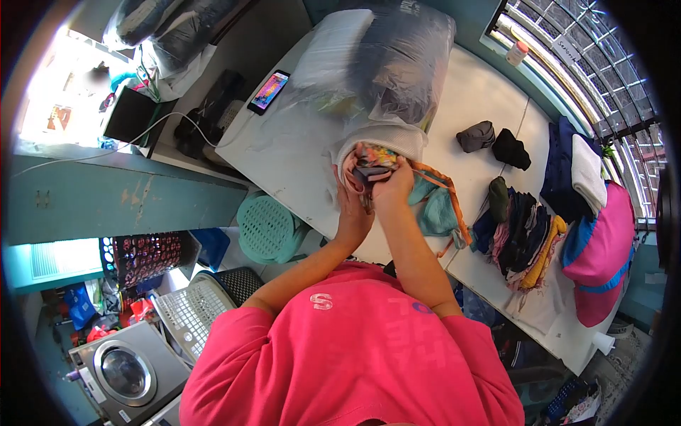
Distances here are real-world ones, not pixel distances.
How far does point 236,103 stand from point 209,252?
118.3 centimetres

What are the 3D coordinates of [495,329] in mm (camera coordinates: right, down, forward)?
(772, 549, 783)

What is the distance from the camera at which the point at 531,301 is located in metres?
0.473

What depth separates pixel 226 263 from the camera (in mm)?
1501

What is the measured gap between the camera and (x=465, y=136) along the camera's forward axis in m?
0.470

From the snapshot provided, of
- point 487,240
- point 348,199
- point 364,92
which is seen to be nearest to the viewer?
point 364,92

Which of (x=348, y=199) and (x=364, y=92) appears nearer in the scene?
(x=364, y=92)

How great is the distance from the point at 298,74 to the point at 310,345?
49.6 centimetres

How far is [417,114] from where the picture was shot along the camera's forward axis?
375 mm

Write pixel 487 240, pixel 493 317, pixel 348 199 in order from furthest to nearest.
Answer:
1. pixel 493 317
2. pixel 487 240
3. pixel 348 199

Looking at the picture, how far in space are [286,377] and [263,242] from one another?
2.612 feet

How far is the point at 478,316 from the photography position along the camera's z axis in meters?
0.809

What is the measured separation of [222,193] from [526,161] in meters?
1.542

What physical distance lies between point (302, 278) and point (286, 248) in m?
0.541

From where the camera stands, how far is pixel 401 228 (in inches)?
13.27

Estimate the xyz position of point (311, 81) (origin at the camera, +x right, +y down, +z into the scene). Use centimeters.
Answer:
(-6.0, -27.8, 37.3)

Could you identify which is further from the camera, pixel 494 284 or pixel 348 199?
pixel 494 284

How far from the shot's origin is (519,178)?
48.3cm

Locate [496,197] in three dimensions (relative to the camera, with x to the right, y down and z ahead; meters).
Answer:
(0.405, -0.059, 0.459)

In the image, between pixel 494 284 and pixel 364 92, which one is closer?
pixel 364 92

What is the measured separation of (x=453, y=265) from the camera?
52.7 centimetres

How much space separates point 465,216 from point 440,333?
0.412m

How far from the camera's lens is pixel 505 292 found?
491 millimetres
